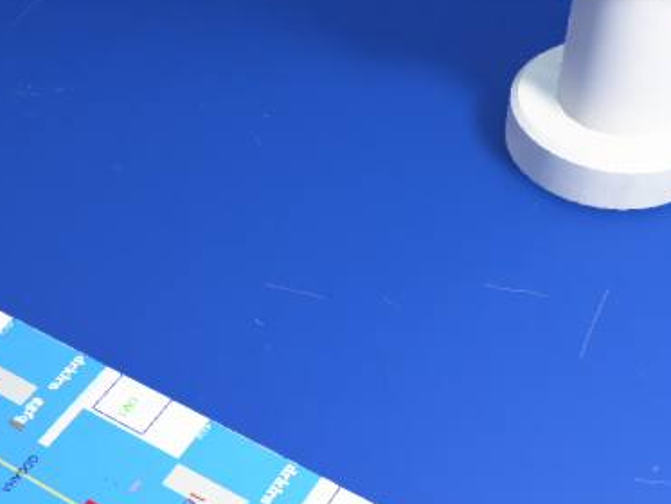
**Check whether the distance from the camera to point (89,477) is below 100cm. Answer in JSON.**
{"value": true}

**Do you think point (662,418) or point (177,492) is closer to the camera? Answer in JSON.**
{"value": "point (177,492)"}

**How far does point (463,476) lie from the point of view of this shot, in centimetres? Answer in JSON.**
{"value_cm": 53.8}

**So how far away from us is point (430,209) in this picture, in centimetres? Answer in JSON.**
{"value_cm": 66.2}

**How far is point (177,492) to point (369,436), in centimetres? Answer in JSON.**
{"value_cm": 12.0}

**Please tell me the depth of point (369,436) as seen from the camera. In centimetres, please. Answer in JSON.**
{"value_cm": 55.3}

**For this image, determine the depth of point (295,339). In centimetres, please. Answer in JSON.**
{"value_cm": 59.5}

